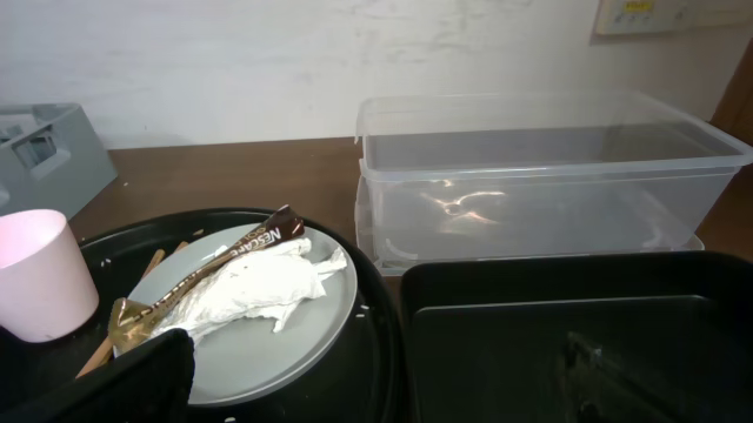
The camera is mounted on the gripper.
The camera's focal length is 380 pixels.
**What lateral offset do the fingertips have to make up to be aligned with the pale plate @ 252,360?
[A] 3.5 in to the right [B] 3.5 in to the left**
[B]

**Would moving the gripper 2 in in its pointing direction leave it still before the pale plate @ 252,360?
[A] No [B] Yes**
[B]

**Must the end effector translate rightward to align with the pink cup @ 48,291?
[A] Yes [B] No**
[B]

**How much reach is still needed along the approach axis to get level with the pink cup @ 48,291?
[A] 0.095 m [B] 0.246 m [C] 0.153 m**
[C]

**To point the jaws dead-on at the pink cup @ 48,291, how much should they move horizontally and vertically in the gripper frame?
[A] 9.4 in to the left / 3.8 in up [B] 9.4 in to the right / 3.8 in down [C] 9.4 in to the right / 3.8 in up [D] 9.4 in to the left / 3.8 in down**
[D]

